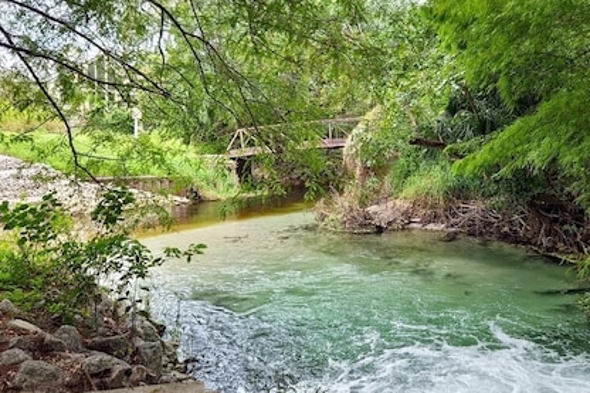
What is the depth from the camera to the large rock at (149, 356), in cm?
411.7
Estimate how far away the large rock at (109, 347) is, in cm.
405.5
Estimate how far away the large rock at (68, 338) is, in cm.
386.8
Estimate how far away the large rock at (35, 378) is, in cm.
301.0
